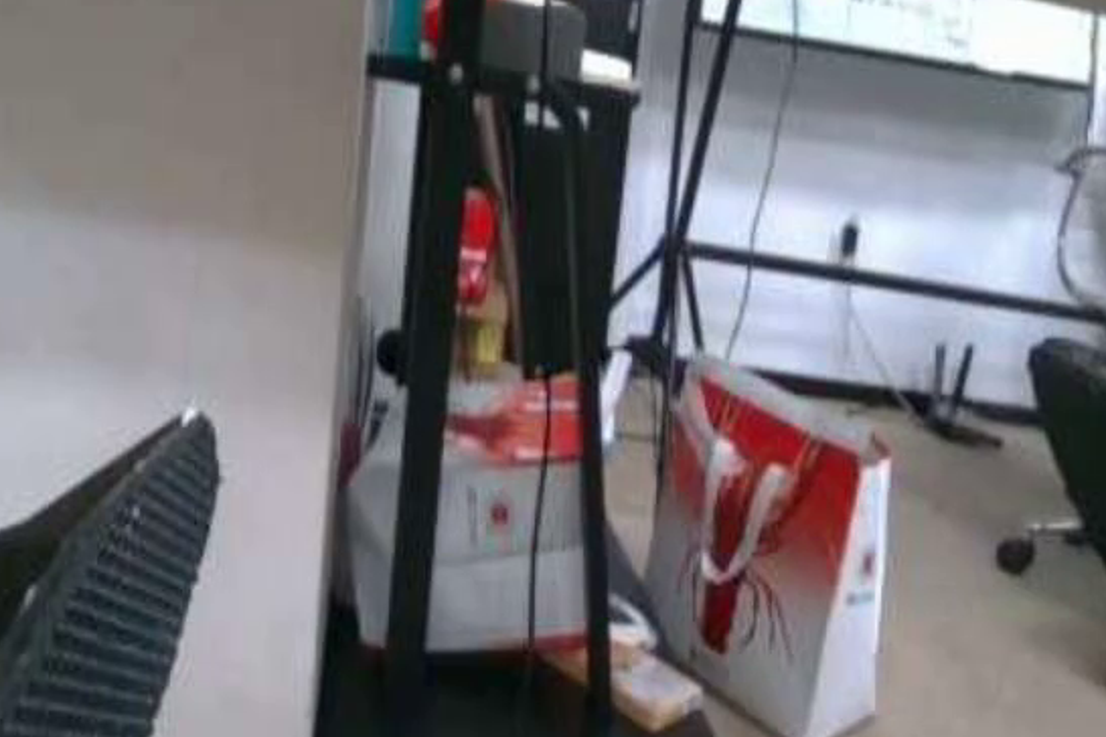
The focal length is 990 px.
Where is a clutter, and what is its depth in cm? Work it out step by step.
Location: (768, 553)
Opposite edges: (652, 547), (884, 564)
Apparent size = sqrt((884 - 652)^2 + (564 - 547)^2) = 233 px
True size ≈ 30.9 cm
Distance = focal length * true size / apparent size = 990 * 30.9 / 233 = 131.3 cm
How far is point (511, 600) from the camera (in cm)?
103.2
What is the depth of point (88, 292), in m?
0.770
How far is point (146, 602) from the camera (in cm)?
10.1
